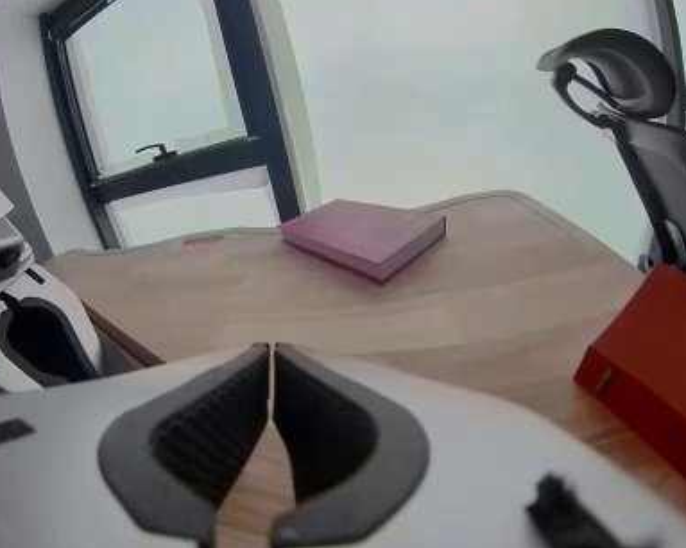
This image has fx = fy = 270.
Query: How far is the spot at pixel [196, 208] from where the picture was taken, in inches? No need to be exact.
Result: 37
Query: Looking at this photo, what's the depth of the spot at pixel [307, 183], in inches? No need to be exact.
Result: 35
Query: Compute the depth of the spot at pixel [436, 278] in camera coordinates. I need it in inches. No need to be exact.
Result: 13
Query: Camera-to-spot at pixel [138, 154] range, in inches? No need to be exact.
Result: 32
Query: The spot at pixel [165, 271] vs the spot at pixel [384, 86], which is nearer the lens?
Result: spot at pixel [165, 271]
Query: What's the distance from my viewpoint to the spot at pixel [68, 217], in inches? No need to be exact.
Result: 29
